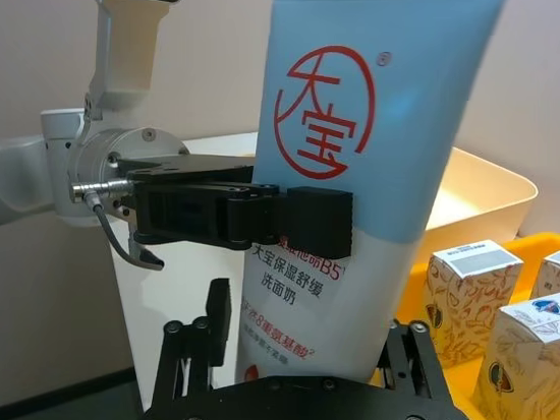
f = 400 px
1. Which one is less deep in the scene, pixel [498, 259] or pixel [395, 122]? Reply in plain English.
Pixel [395, 122] is nearer.
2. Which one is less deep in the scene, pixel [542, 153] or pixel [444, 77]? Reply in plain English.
Pixel [444, 77] is nearer.
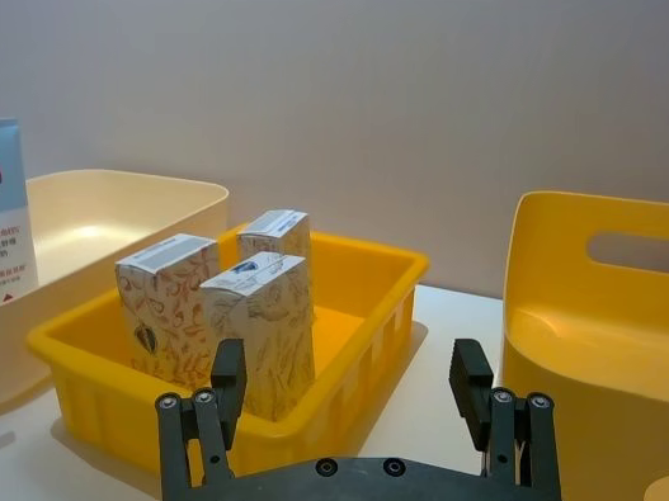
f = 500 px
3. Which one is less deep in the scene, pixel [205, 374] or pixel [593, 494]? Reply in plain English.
Pixel [593, 494] is nearer.
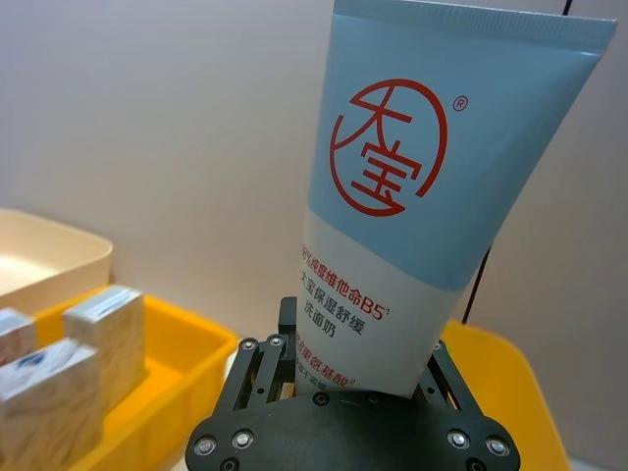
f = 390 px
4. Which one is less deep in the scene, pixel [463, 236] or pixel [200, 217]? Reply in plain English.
Pixel [463, 236] is nearer.
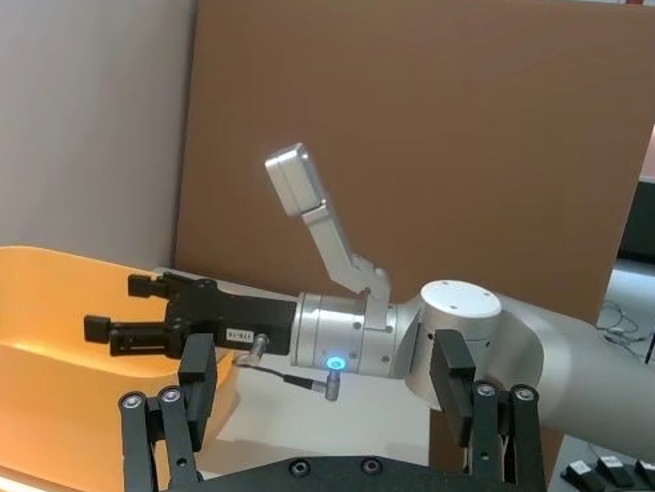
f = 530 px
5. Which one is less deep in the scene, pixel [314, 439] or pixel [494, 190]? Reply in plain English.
Pixel [314, 439] is nearer.
